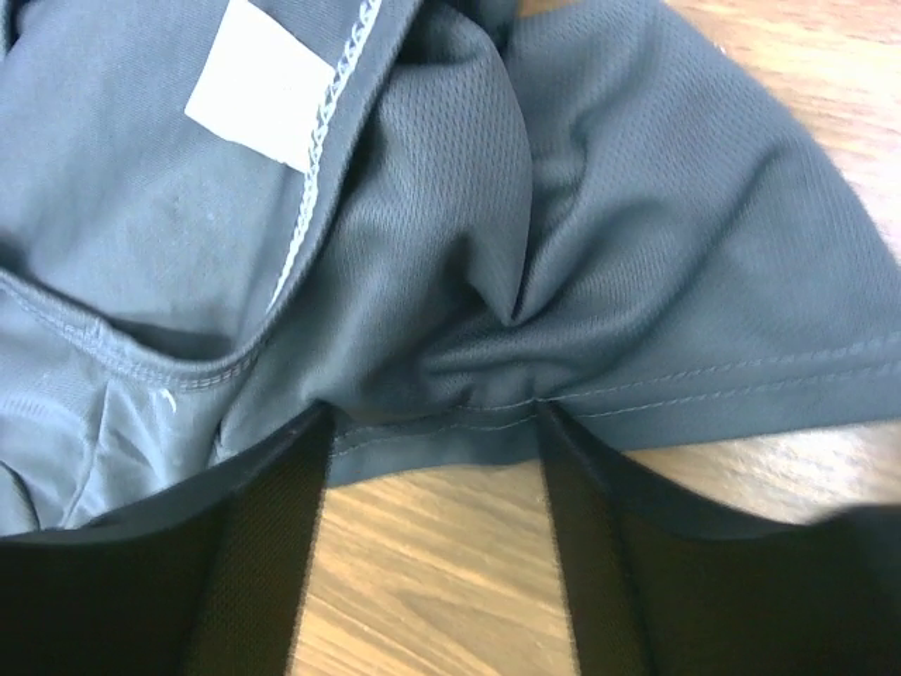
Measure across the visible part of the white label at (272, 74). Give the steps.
Physical size: about 2.4 cm
Edges: (244, 145), (289, 34)
Size in pixels = sqrt((289 - 244)^2 + (145 - 34)^2) = 120 px
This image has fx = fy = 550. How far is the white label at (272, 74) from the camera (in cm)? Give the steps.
Distance from the camera = focal length * physical size / size in pixels = 550 * 2.4 / 120 = 11.0 cm
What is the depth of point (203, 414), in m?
0.14
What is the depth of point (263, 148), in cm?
11.1
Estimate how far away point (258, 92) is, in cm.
10.7
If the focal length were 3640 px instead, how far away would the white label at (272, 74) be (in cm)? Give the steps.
Distance from the camera = focal length * physical size / size in pixels = 3640 * 2.4 / 120 = 72.8 cm
